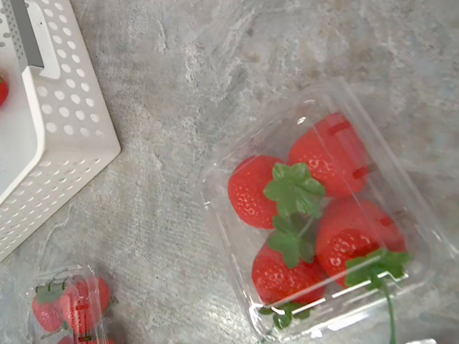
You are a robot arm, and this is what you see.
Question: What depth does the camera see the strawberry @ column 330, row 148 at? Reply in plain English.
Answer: Measured from the camera, the strawberry @ column 330, row 148 is 18.1 centimeters away.

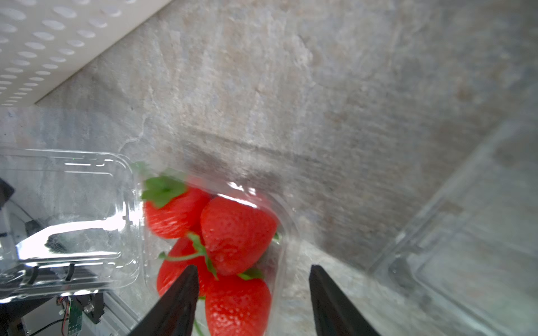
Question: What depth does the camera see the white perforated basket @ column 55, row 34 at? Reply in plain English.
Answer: Measured from the camera, the white perforated basket @ column 55, row 34 is 11.5 centimeters away.

